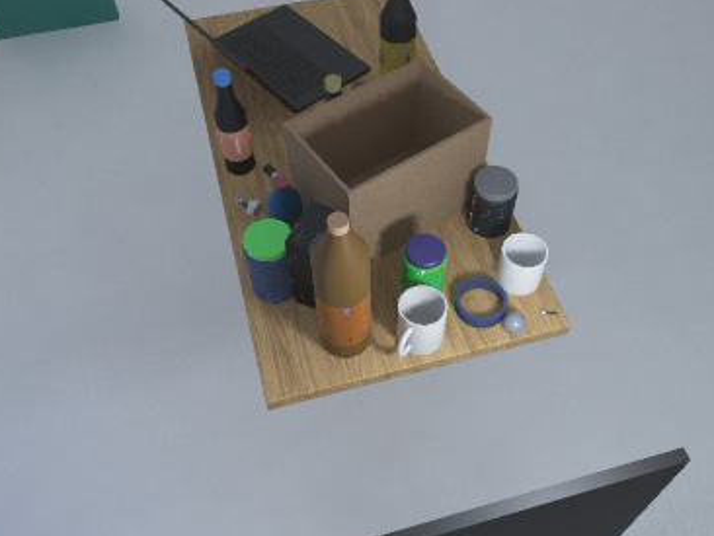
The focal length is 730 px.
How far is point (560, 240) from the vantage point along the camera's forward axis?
7.689ft

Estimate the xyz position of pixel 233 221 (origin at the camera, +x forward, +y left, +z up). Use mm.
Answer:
(1418, 238, 90)

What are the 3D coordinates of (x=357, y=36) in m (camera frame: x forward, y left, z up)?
(1.748, -0.003, 0.552)

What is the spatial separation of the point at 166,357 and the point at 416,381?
721mm

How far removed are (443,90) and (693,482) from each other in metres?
1.253

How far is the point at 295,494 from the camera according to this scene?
1879 mm

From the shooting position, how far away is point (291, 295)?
4.249 ft

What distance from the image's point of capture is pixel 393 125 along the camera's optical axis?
143.1 cm

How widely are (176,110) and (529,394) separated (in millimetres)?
1649

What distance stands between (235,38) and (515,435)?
1.242 metres

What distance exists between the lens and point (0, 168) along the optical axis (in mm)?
2584

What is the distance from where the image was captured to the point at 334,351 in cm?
122.5

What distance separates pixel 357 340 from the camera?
119.8 cm

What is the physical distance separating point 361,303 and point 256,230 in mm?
233

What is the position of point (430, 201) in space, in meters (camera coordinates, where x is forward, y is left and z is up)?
(1.322, -0.132, 0.120)

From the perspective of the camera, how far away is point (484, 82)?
2.802 m

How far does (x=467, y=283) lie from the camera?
1.291 m
